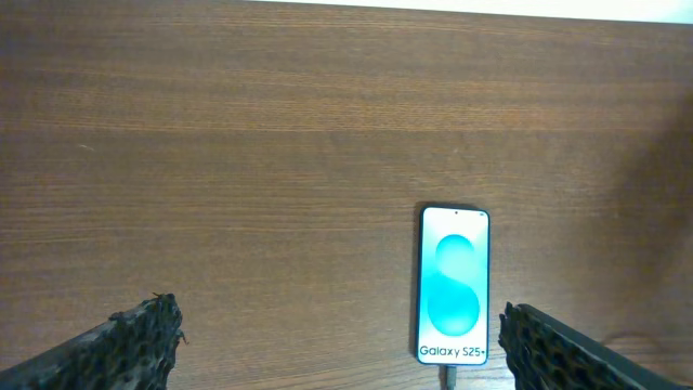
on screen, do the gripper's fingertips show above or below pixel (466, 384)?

above

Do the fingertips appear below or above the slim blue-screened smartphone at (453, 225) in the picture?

below

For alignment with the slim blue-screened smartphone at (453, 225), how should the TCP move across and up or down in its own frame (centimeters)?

11.2 cm right; 12.0 cm down

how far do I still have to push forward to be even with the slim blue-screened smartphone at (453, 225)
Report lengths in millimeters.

249 mm

